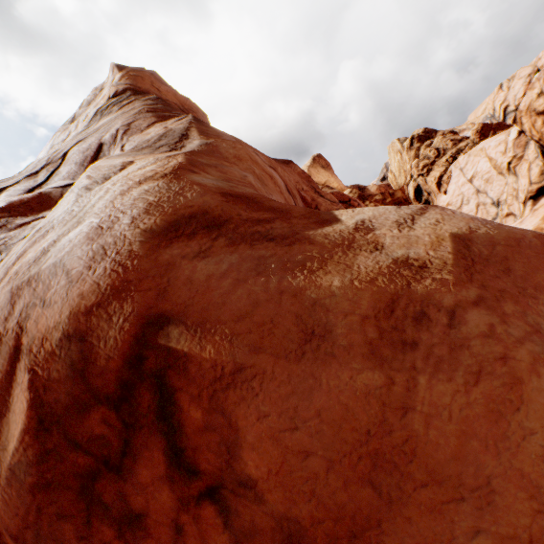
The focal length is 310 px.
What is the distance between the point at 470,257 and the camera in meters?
2.99

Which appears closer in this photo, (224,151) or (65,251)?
(65,251)

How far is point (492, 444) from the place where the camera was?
2.21 meters

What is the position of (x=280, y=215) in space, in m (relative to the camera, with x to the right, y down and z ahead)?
(0.11, -0.73, 3.89)

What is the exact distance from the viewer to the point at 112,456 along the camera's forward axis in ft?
9.92

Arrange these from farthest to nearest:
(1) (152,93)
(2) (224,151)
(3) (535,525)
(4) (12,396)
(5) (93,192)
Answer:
(1) (152,93), (2) (224,151), (5) (93,192), (4) (12,396), (3) (535,525)

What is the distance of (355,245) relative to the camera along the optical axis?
10.7ft

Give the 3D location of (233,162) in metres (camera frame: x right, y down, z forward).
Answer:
(-0.77, -2.21, 6.13)

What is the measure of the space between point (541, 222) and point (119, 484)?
26753 mm

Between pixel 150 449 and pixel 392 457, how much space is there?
2122mm

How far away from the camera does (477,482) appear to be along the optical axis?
220cm

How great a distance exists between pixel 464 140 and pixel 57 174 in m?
53.1

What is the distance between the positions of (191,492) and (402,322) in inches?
94.4

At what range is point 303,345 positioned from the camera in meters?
2.62

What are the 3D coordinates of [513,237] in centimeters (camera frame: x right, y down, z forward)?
(252, -37, 313)

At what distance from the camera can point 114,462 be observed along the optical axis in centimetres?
302

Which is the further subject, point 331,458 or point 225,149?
point 225,149

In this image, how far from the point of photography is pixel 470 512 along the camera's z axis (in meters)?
2.20

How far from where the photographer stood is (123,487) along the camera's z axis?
2.99 m

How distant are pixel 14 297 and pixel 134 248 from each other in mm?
2190

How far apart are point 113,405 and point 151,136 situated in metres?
7.03

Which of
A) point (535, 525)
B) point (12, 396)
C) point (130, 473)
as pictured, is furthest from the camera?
point (12, 396)
